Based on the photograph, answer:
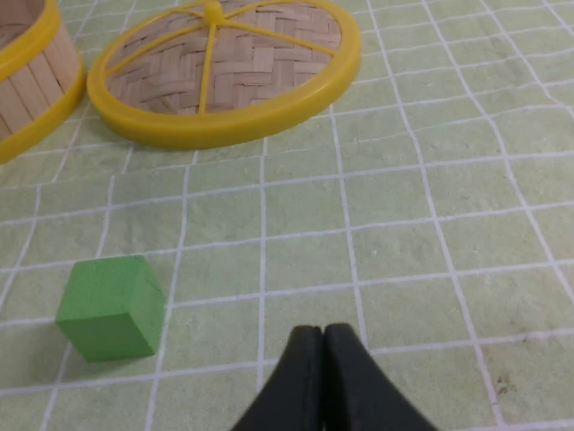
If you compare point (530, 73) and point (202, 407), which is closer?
point (202, 407)

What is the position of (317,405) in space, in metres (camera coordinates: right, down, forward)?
(0.005, 0.030, 0.085)

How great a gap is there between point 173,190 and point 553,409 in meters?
0.236

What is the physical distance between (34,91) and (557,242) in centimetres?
36.6

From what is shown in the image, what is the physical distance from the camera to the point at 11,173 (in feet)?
1.291

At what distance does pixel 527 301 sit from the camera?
0.816 feet

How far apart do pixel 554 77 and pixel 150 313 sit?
1.039ft

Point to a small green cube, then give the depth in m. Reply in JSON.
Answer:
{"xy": [112, 307], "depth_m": 0.239}

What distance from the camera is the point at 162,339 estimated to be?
0.265 meters

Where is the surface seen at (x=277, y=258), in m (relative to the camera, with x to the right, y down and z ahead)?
(-0.005, 0.023, 0.293)

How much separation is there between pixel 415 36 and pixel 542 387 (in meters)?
0.323

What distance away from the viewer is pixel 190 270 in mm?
296

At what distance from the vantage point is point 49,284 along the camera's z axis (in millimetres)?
305

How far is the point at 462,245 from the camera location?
0.280 metres

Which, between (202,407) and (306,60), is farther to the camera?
(306,60)

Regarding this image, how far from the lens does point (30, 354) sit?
0.893 feet

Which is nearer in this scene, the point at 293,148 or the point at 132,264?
the point at 132,264

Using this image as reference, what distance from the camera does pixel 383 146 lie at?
33.9 cm
